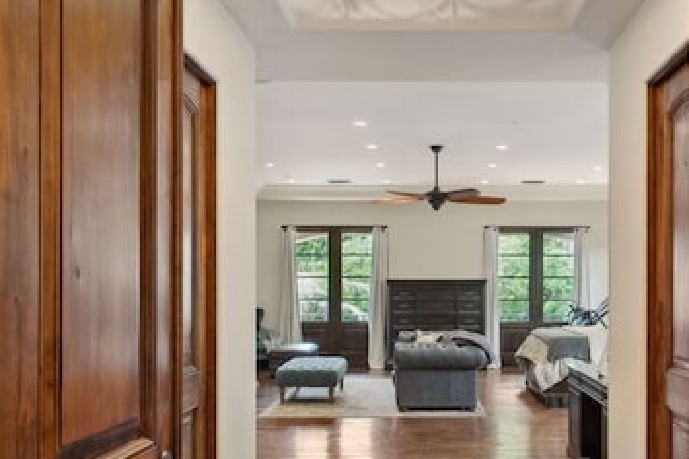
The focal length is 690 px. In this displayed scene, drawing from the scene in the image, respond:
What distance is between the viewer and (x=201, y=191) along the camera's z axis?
125 inches

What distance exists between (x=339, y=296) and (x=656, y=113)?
8769mm

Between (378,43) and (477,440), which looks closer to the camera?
(378,43)

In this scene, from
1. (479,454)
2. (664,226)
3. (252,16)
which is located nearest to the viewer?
(664,226)

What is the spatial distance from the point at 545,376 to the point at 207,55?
5.54m

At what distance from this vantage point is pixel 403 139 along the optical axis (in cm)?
758

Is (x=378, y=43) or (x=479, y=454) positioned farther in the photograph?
(x=479, y=454)

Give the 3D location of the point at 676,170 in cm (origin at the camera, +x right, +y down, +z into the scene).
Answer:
(144, -26, 286)

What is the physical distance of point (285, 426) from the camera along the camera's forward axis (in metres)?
6.27

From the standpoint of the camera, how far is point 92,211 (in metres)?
1.37

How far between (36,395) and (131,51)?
738 mm

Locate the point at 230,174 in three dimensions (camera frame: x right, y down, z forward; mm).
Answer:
(-531, -258, 3438)

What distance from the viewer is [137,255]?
60.2 inches

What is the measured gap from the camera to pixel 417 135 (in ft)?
24.1

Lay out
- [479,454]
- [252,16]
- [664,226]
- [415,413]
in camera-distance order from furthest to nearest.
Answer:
[415,413] → [479,454] → [252,16] → [664,226]

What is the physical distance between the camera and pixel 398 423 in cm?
637

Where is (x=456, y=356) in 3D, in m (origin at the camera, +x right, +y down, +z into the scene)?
(1.14, 1.29, 6.80)

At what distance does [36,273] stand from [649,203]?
8.52 ft

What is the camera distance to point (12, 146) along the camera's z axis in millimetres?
1157

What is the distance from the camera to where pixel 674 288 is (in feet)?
9.41

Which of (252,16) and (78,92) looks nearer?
(78,92)

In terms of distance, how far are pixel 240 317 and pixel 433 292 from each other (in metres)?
7.90

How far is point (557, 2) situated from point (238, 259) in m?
2.04
